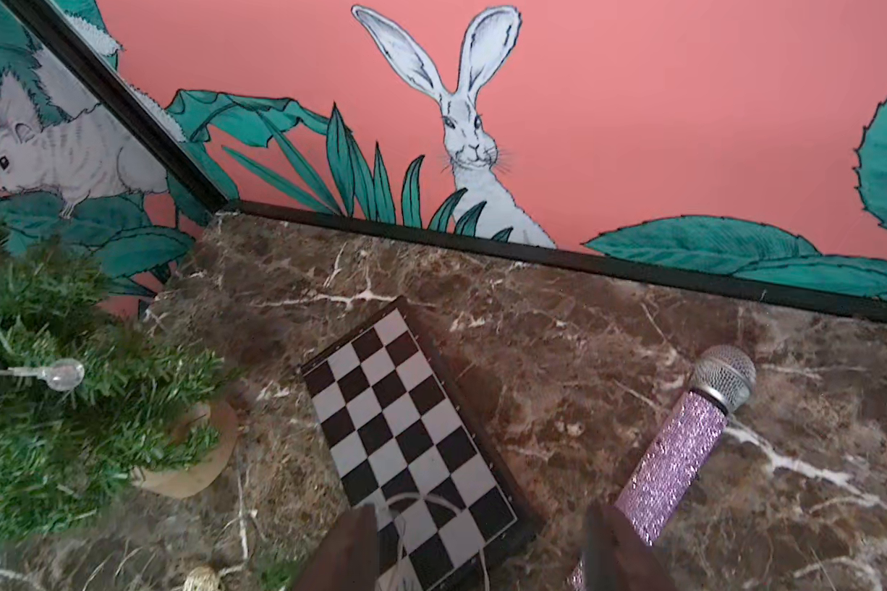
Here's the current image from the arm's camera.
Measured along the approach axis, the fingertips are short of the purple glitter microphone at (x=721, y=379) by 27.3 cm.
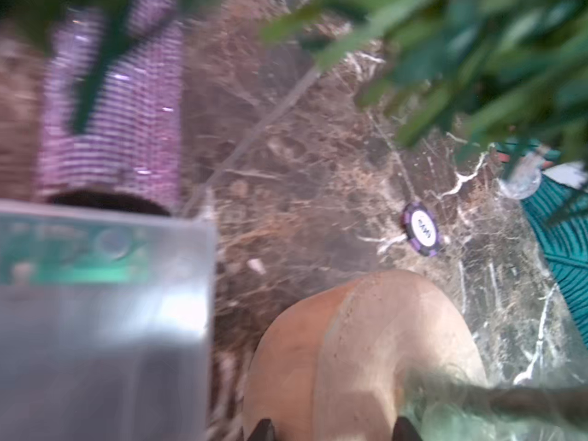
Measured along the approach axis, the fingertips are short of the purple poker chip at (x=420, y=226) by 15.1 cm.
